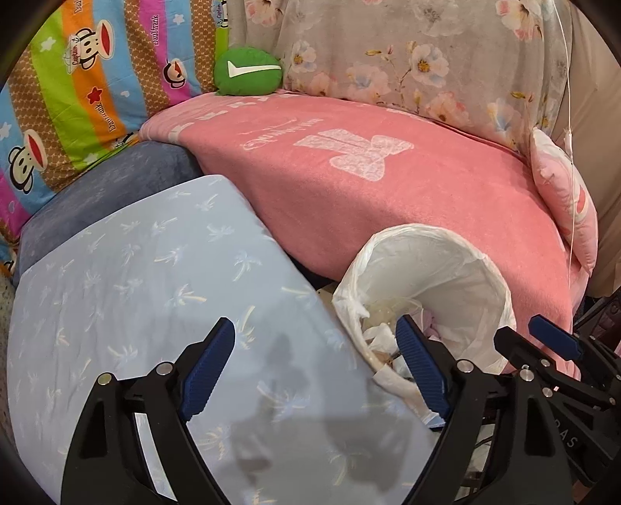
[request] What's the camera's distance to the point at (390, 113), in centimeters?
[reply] Close to 74.3 cm.
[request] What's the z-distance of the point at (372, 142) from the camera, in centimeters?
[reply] The depth is 53.2 cm.
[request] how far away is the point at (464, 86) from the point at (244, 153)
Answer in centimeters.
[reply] 80.2 cm
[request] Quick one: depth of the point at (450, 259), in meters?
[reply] 0.346 m.
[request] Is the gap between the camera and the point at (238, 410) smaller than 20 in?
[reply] Yes
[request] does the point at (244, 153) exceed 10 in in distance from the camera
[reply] Yes
